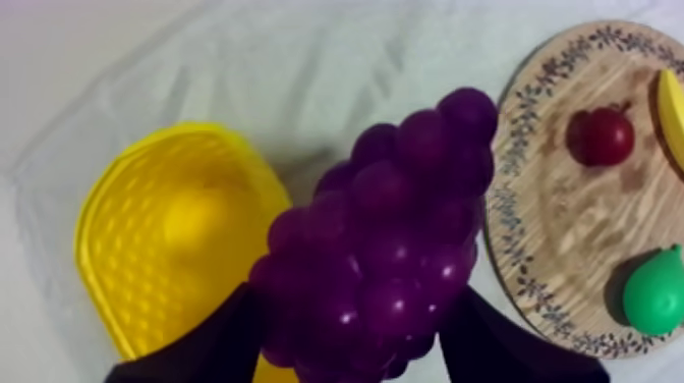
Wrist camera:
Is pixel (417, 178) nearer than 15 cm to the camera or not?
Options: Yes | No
Yes
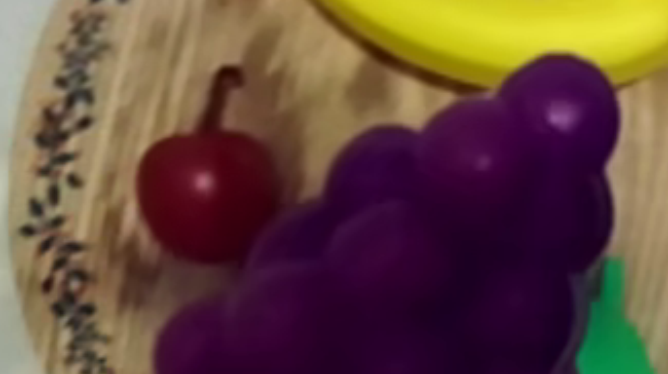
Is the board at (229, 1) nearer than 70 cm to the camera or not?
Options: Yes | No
Yes
